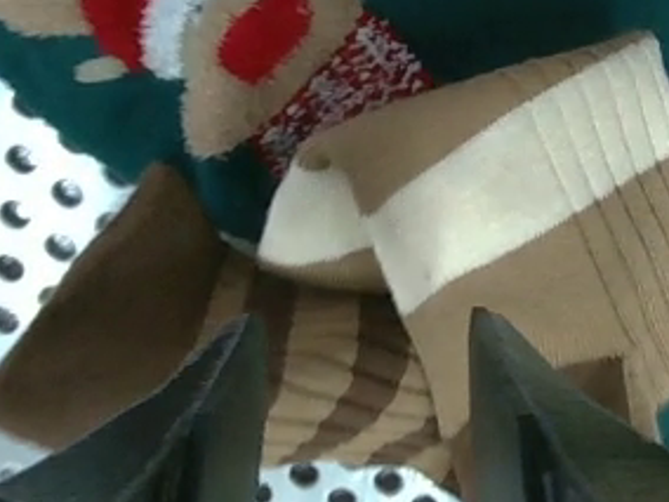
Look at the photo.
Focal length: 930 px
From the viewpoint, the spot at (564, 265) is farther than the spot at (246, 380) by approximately 0.041 m.
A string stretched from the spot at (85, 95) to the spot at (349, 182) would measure 0.063 m.
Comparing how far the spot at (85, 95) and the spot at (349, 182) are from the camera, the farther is the spot at (85, 95).
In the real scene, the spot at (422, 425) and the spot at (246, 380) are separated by 0.067 m, point to point.
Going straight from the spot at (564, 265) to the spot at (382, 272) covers 0.033 m.
